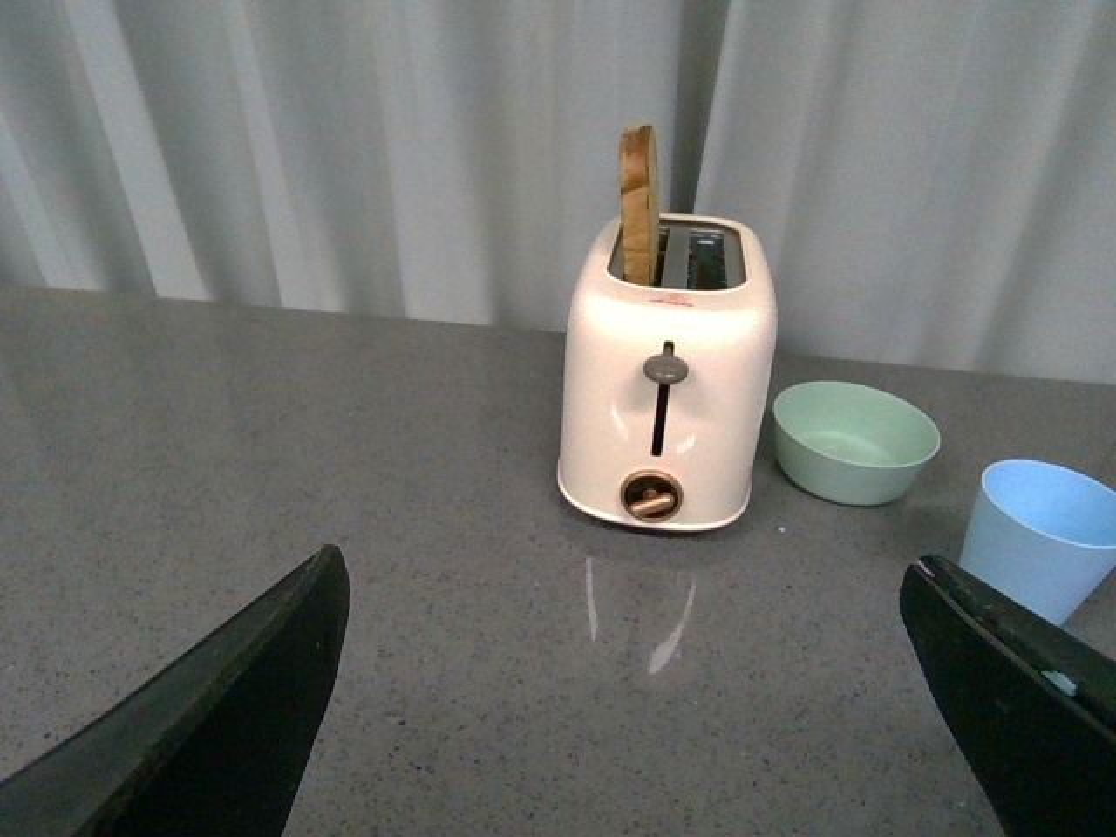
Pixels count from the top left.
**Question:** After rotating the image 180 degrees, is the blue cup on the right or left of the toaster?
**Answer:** left

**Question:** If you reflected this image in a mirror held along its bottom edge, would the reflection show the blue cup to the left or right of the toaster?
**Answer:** right

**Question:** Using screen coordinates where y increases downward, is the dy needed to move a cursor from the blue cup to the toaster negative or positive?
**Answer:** negative

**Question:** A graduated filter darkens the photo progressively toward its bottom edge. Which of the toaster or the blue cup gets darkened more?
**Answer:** the blue cup

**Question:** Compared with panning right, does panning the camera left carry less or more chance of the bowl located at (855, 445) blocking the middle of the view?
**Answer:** less

